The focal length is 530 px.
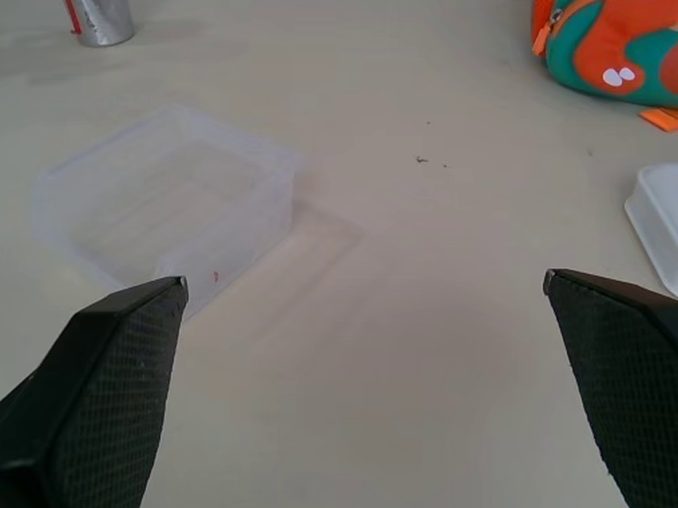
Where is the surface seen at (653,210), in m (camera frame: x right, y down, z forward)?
(0.166, -0.023, 0.282)

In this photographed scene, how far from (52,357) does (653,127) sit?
41.9 centimetres

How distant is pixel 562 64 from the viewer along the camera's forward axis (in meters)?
0.395

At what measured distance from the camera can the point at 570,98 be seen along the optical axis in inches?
15.94

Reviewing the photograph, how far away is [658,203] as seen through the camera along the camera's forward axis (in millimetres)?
279

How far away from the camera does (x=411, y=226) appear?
0.303m

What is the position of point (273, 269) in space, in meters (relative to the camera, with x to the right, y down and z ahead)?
(-0.035, 0.008, 0.281)

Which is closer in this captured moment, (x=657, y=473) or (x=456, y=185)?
(x=657, y=473)

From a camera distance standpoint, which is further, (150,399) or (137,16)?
(137,16)

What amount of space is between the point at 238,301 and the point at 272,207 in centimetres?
5.1

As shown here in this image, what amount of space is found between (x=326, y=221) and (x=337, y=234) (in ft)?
0.040

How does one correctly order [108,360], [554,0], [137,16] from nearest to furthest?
[108,360] → [554,0] → [137,16]

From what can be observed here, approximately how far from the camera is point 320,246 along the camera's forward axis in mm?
292

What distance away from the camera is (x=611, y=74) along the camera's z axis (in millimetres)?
372

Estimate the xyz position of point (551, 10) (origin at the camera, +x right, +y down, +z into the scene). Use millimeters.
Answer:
(160, -185, 398)

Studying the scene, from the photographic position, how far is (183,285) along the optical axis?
0.333ft

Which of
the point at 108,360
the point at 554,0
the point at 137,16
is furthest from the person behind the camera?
the point at 137,16

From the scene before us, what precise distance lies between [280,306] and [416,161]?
14.2 centimetres

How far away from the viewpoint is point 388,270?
280 mm

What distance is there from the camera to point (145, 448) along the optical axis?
7.9 centimetres

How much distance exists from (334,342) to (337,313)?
0.058 feet

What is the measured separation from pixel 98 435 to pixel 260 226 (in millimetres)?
212
